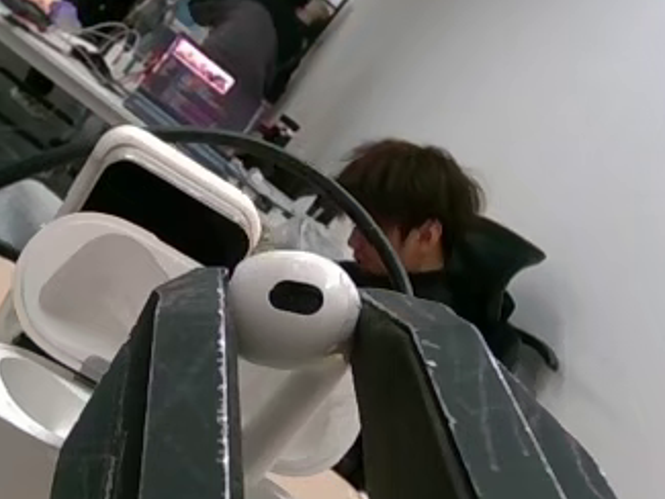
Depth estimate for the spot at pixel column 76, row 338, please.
About 16.3cm
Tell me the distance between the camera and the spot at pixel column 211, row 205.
About 19.2cm
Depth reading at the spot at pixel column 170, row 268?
About 18.3cm
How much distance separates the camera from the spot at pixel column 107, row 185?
About 18.6cm
